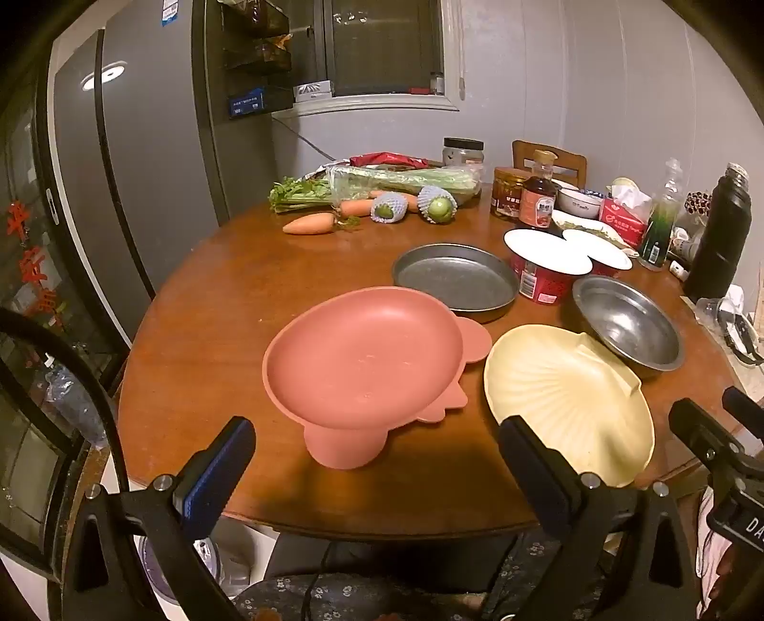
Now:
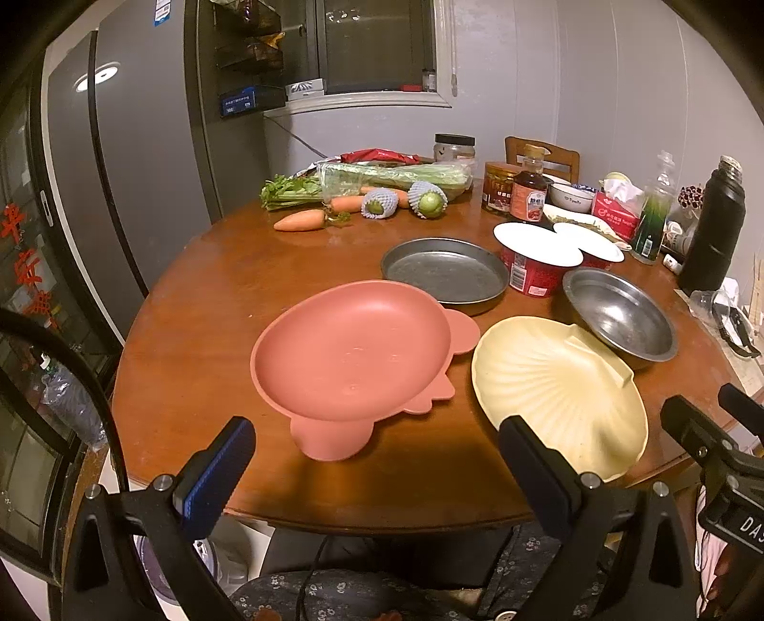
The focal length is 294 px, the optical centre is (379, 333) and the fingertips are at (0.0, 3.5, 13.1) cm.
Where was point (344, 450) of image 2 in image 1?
[358, 459]
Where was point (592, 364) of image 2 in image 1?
[600, 373]
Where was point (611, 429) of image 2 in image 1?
[619, 438]
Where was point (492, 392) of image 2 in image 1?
[503, 401]
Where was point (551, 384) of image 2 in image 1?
[560, 393]
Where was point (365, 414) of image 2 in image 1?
[378, 422]
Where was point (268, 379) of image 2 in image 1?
[280, 386]
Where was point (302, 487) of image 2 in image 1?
[307, 492]
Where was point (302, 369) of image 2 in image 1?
[314, 377]
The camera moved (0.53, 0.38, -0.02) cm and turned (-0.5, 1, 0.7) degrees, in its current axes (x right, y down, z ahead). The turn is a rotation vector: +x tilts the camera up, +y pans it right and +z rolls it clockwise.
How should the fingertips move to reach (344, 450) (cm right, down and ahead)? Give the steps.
Same point in image 1: (358, 459)
Lens distortion: small
Without the rotation = (358, 459) rotated by (0.5, -1, -0.7) degrees = (354, 456)
Parallax in x = 354 - 344 = 10 px
Pixels from centre = 354 - 379 = -25 px
Depth = (focal length · move right - pixels from centre · move ahead) / parallax = (294 · 0.53 - (-25) · (-0.02)) / 10 = (155.82 - 0.5) / 10 = 155.32 / 10 = 15.5 cm
Right of the camera ≈ -2.0 cm
Down from the camera ≈ 6.6 cm
From the fingertips = (right, down, depth) - fingertips = (-2.0, 6.6, 15.5) - (0.0, 3.5, 13.1) = (-2.0, 3.1, 2.4) cm
Between the fingers? no
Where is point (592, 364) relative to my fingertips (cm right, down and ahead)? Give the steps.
Same point in image 1: (600, 373)
Lens distortion: too large to triangulate
Estimated depth ≈ 20.4 cm
Right of the camera ≈ 18.4 cm
Down from the camera ≈ 2.6 cm
From the fingertips = (right, down, depth) - fingertips = (18.4, 2.6, 20.4) - (0.0, 3.5, 13.1) = (18.4, -0.9, 7.3) cm
Between the fingers? no
